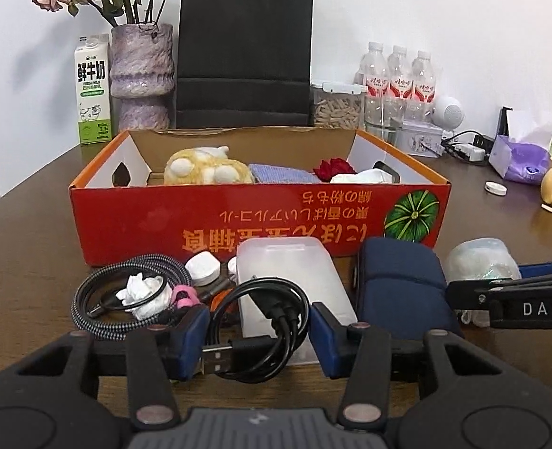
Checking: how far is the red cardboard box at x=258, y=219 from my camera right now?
~27.5 centimetres
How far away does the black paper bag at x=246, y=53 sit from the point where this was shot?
~60.8 centimetres
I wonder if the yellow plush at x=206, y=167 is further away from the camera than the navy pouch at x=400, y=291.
yes
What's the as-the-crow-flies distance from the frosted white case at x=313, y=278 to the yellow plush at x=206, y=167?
~20.2 centimetres
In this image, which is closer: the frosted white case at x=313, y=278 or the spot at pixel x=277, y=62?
the frosted white case at x=313, y=278
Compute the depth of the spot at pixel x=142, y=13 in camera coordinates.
~59.2 centimetres
